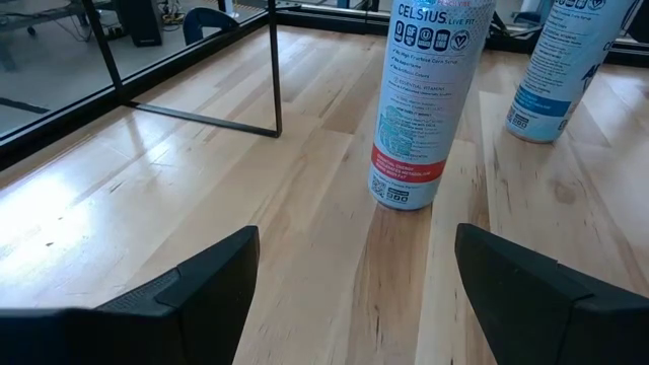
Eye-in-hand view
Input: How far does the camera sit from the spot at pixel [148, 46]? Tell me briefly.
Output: 3.06 meters, roughly.
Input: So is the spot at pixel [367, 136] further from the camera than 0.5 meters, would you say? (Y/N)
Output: N
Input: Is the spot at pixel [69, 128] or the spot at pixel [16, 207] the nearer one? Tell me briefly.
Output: Closer: the spot at pixel [16, 207]
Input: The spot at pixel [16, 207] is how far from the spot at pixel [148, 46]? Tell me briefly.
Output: Roughly 3.42 meters in a straight line.
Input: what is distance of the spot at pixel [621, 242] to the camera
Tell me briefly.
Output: Approximately 0.24 meters.
